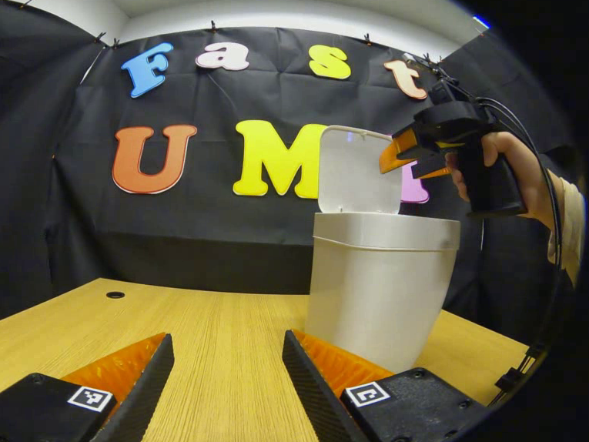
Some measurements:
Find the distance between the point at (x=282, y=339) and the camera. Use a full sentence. The point at (x=282, y=339) has a depth from the camera of 0.425 m.
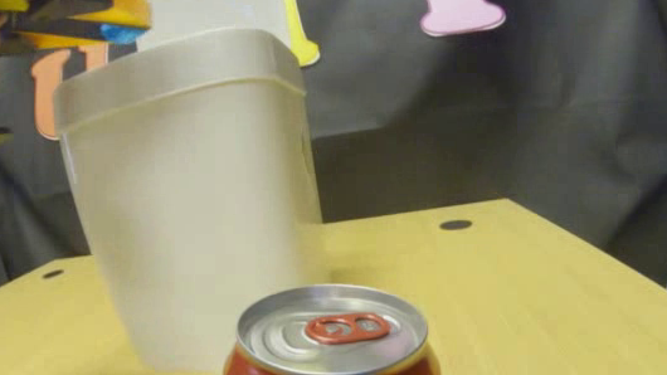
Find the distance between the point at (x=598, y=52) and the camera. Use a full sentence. The point at (x=598, y=52) has a depth from the camera of 0.638 m.
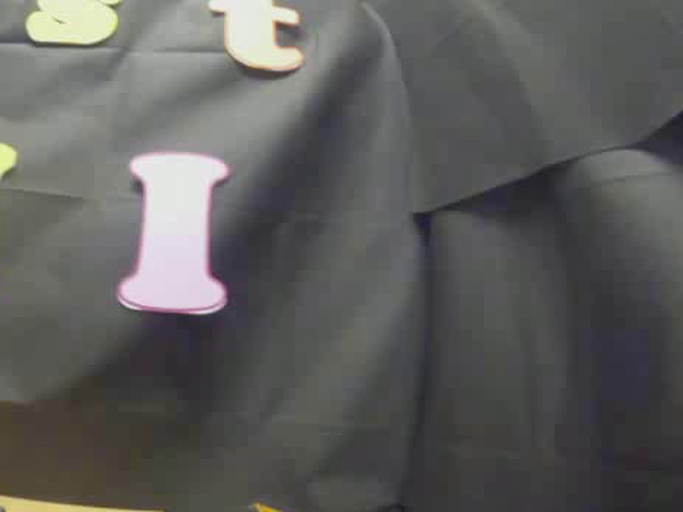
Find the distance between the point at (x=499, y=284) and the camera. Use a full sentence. The point at (x=499, y=284) has a depth from the camera of 0.706 m.
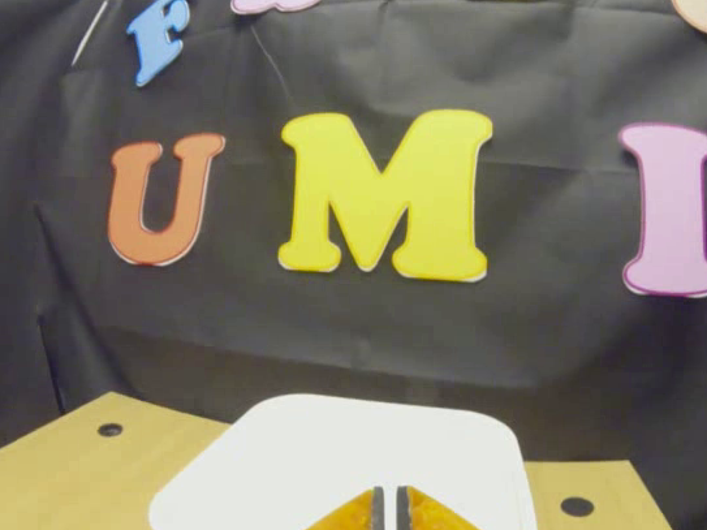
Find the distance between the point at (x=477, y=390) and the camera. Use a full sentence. The point at (x=477, y=390) has a depth from the camera of 0.614 m.
